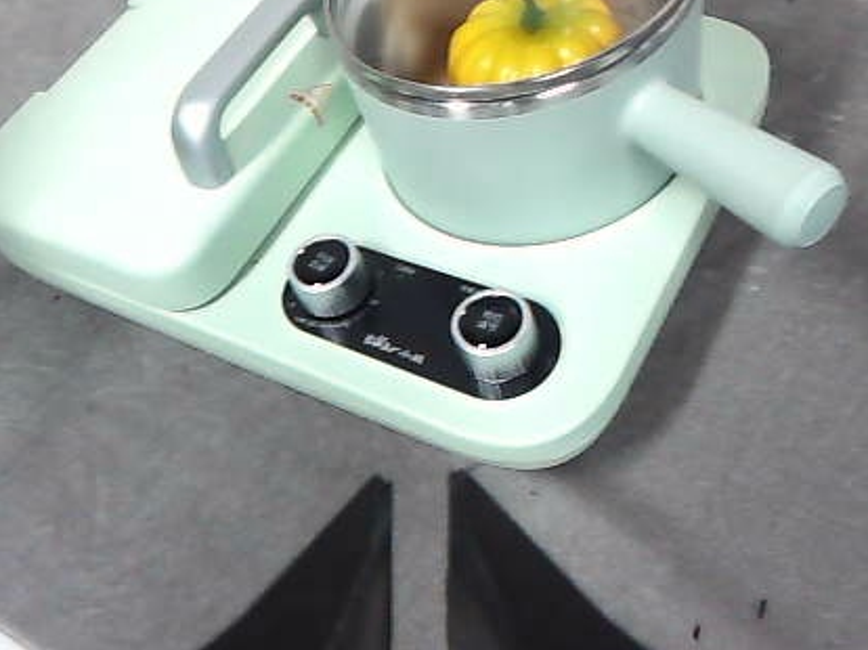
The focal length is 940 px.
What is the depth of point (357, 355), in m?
0.404
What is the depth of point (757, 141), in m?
0.336
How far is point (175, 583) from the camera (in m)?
0.423
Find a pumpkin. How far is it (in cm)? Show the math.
Pixel: (535, 30)
Endpoints: (450, 50), (609, 10)
Size in the image = sqrt((609 - 450)**2 + (50 - 10)**2) = 164 px
Actual size ~ 7.3 cm
Distance from the camera = focal length * actual size / size in the image = 940 * 7.3 / 164 = 41.8 cm
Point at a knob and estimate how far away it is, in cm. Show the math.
Pixel: (493, 326)
Endpoints: (481, 291), (510, 379)
Size in the image = sqrt((510 - 481)**2 + (379 - 291)**2) = 93 px
Actual size ~ 3.8 cm
Distance from the camera = focal length * actual size / size in the image = 940 * 3.8 / 93 = 38.4 cm
